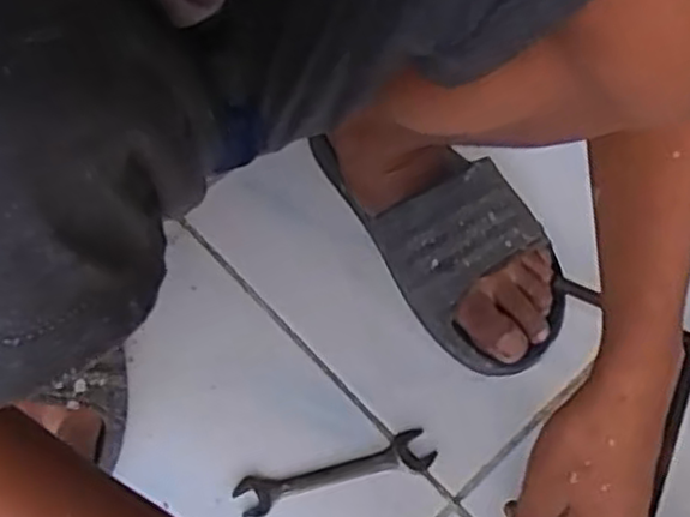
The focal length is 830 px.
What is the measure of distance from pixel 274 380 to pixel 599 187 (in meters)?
0.253

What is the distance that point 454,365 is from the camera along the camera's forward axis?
0.590m

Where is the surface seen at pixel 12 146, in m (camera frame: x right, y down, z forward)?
(-0.074, -0.025, 0.176)

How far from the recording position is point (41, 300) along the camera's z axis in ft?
0.610

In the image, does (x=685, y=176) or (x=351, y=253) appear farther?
(x=351, y=253)

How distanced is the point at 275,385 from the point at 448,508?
13.8cm

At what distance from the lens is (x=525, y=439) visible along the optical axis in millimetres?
563

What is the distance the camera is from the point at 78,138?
188 mm

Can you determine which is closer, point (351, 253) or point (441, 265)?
point (441, 265)

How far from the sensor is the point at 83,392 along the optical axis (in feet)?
1.721

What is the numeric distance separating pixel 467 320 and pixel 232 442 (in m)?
0.179

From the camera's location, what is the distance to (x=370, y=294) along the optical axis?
621 mm

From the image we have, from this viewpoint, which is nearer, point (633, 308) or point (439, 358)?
point (633, 308)

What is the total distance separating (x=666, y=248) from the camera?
1.406 feet

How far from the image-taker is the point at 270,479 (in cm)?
54.4

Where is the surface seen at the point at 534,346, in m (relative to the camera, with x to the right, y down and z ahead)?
(0.126, 0.058, 0.572)

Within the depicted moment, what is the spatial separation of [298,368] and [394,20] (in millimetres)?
336

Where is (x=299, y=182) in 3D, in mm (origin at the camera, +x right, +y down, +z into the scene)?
(-38, -61, 660)

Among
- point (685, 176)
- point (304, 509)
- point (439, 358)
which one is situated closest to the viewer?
point (685, 176)

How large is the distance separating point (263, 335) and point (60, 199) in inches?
16.31

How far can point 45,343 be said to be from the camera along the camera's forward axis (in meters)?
0.188

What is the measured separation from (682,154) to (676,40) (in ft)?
0.692

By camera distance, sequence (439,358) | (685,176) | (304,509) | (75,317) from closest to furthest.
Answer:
(75,317), (685,176), (304,509), (439,358)
